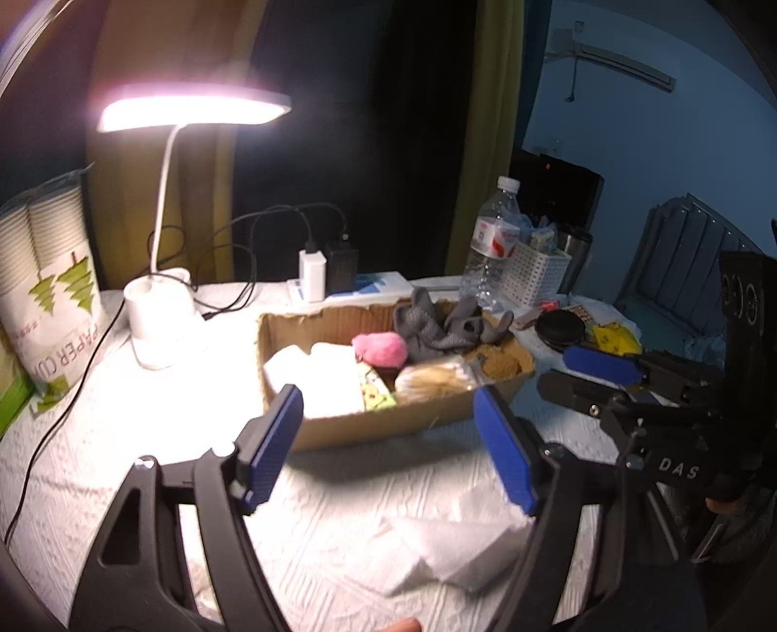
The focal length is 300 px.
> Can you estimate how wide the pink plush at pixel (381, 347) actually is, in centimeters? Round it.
5 centimeters
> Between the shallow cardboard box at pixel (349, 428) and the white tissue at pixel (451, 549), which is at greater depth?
the shallow cardboard box
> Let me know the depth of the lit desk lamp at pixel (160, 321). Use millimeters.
281 millimeters
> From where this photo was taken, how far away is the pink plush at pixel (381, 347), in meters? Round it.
0.28 meters
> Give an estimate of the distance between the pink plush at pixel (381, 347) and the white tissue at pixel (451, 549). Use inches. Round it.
7 inches
